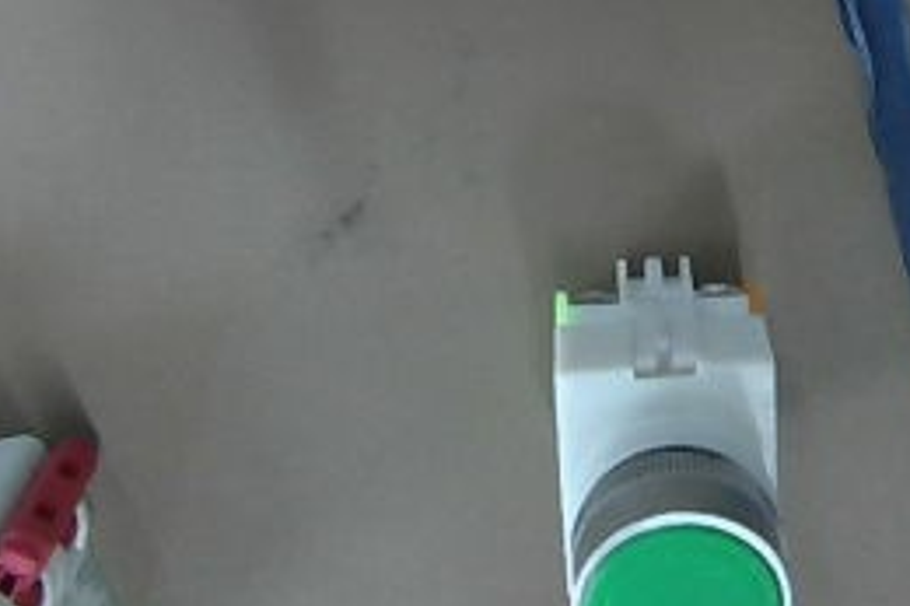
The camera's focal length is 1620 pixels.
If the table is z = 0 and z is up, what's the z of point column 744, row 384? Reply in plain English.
It's 0.034 meters up.

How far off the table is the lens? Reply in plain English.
The camera is at 0.225 meters.

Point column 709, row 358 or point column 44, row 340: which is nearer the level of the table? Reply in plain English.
It's point column 44, row 340.

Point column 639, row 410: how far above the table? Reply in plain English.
Its height is 0.036 meters.

